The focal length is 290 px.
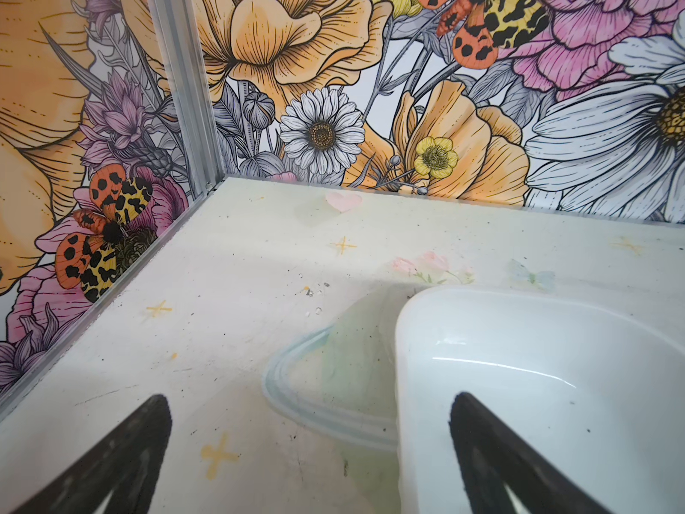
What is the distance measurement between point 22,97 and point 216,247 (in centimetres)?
19.7

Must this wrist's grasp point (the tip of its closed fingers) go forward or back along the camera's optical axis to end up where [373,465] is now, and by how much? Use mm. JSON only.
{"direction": "forward", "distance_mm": 87}

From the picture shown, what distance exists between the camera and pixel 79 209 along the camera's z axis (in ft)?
0.885

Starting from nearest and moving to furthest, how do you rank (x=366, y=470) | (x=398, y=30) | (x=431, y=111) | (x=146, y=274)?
1. (x=366, y=470)
2. (x=146, y=274)
3. (x=398, y=30)
4. (x=431, y=111)

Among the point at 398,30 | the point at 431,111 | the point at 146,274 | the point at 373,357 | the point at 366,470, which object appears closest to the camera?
the point at 366,470

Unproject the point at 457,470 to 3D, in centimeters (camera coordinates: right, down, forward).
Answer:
(6.7, 11.7, 18.3)

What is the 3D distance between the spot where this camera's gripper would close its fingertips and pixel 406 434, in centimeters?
6.1

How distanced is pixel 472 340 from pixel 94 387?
0.906 feet

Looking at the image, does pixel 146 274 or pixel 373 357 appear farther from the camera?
pixel 146 274

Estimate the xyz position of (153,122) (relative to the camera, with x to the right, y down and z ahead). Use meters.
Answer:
(-0.251, -0.167, 0.354)

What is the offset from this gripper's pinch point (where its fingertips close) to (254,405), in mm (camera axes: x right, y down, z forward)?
(-51, 49, 104)

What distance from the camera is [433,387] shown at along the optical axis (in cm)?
21.7

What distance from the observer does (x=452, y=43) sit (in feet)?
1.142

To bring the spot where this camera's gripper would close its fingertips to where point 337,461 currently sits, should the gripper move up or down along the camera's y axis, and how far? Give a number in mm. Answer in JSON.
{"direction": "down", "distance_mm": 69}

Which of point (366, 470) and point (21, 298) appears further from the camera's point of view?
point (21, 298)

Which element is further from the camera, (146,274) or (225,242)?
(225,242)

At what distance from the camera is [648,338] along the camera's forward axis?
190 millimetres

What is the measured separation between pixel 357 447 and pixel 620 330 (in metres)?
0.174

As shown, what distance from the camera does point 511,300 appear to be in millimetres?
205

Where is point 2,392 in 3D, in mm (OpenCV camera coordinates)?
(-297, 112, 226)

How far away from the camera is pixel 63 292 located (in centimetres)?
26.6

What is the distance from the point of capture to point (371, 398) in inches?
8.32

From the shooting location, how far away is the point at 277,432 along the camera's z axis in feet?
0.619

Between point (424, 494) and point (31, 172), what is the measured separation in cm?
37.4

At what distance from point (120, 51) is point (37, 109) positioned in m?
0.118

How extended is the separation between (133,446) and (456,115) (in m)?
0.441

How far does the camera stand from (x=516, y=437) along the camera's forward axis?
7.9cm
